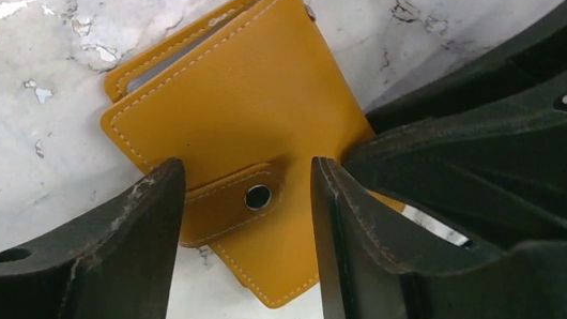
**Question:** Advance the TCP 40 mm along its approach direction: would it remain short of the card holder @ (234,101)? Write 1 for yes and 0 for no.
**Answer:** 0

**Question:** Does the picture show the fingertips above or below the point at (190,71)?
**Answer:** below

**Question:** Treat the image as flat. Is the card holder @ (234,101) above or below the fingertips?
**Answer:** above

